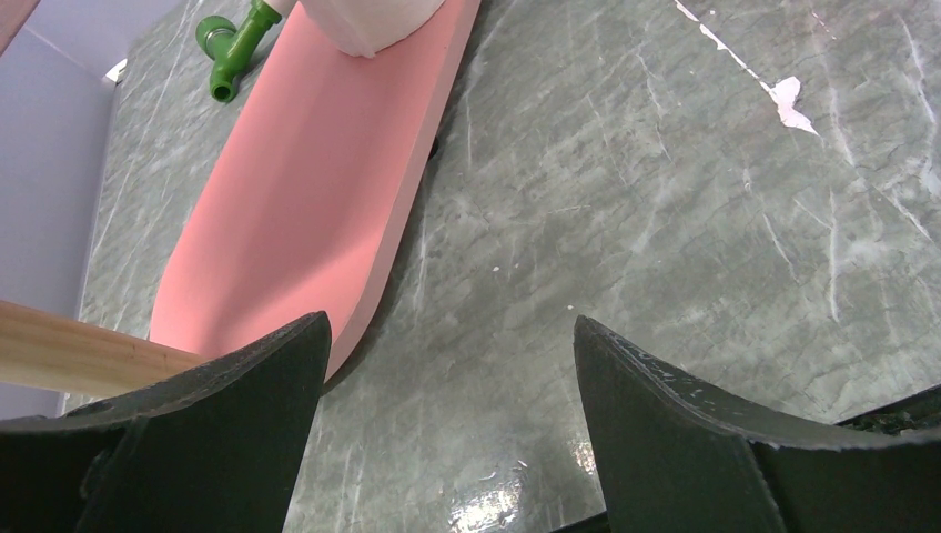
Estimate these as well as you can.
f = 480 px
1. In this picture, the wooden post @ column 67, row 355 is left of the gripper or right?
I'm going with left.
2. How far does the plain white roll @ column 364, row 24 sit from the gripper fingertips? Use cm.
Something like 23.2 cm.
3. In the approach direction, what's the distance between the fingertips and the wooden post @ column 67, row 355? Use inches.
0.5 in.
